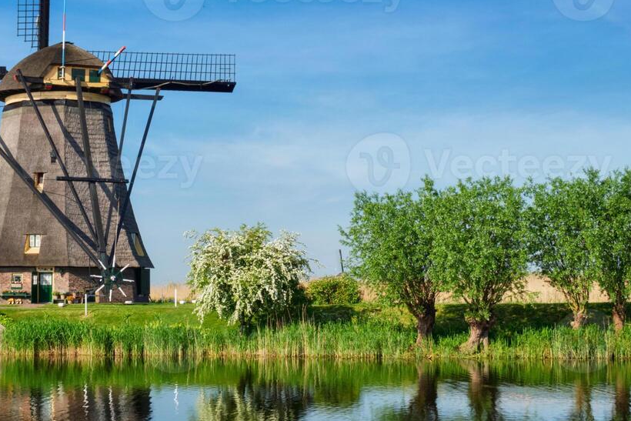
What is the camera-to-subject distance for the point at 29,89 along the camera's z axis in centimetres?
4452

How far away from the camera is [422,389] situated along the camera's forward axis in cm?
2758

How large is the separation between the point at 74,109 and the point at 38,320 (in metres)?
11.3

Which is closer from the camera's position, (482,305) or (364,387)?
(364,387)

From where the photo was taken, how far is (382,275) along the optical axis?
37416 millimetres

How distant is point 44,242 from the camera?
45885 millimetres

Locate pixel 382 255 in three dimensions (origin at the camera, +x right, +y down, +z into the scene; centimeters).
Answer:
(256, 173, 3708)

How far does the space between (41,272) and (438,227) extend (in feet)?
67.4

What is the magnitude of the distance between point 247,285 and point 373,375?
8468mm

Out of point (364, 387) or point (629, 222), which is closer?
point (364, 387)

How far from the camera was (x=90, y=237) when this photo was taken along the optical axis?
45882 mm

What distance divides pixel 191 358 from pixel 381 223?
9340 mm

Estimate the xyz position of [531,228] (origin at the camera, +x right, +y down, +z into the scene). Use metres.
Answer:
(8.66, 0.74, 38.98)

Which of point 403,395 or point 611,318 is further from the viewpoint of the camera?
point 611,318

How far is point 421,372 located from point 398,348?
18.0 ft

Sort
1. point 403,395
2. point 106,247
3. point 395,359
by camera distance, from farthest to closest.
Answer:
point 106,247, point 395,359, point 403,395

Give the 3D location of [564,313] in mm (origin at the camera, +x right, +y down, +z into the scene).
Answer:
(10590, 4405, 41574)

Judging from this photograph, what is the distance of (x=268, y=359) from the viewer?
121 ft

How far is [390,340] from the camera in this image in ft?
122

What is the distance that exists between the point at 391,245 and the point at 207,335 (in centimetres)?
827

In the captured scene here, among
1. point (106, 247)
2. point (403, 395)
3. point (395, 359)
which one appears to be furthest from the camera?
point (106, 247)

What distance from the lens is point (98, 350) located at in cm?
3785

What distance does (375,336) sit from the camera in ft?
122
